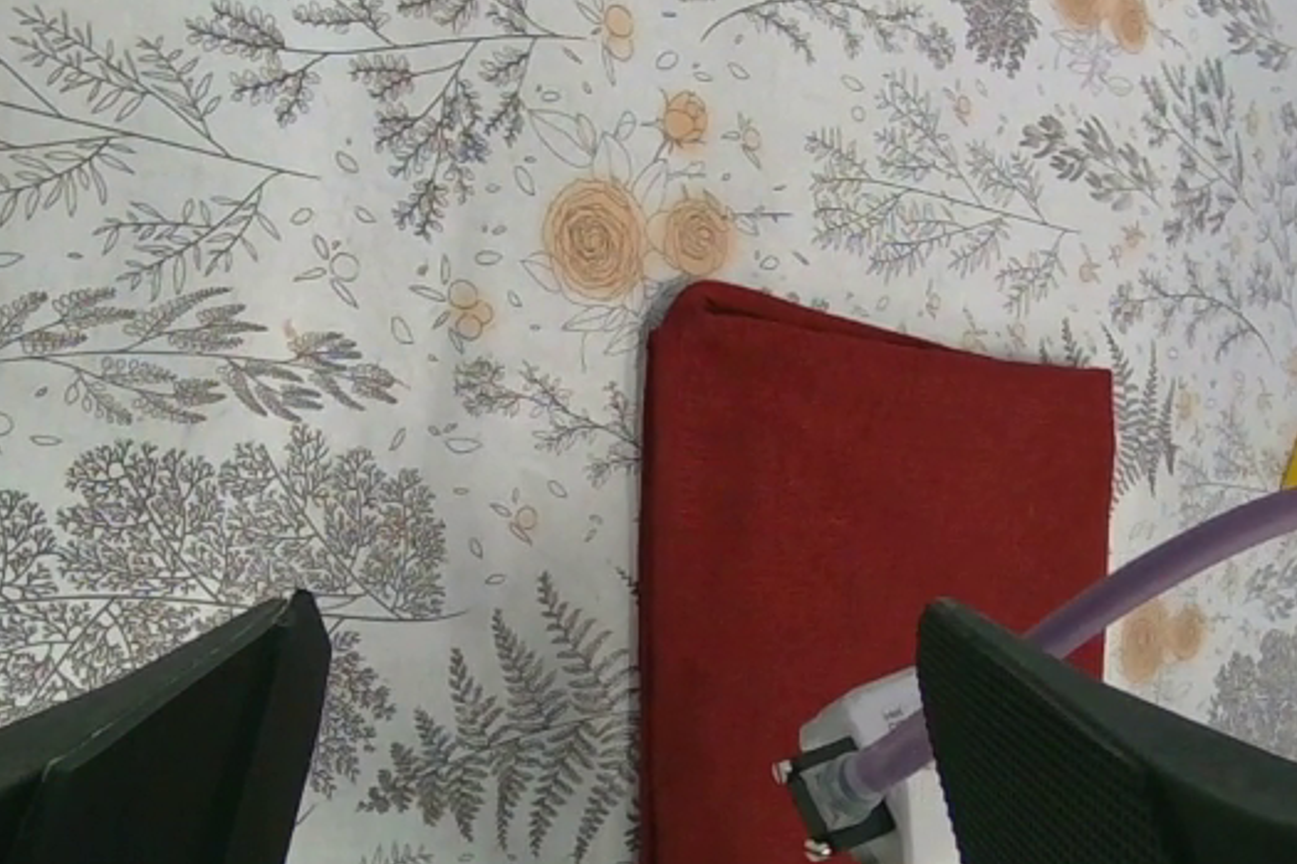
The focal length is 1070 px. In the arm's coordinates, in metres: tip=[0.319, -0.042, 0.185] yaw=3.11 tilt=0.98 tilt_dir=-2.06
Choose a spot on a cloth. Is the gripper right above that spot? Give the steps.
Cloth: at (874, 464)
Where the gripper would land: (272, 526)
Error right in the picture ≈ 0.228 m
Error up in the picture ≈ 0.016 m
Picture right, in the arm's axes = (cos(yaw), sin(yaw)) = (cos(3.11), sin(3.11)) = (-1.000, 0.032)
Picture up, in the arm's axes = (-sin(yaw), cos(yaw)) = (-0.032, -1.000)
Move = error right * picture right + error up * picture up = 0.228 * (-1.000, 0.032) + 0.016 * (-0.032, -1.000) = (-0.229, -0.009) m
Goal = tip + move = (0.319, -0.042) + (-0.229, -0.009) = (0.090, -0.051) m
Distance to move = sqrt((-0.229)^2 + (-0.009)^2) = 0.229 m
Lined up (within 0.02 m)? 0.229 >= 0.02, so no
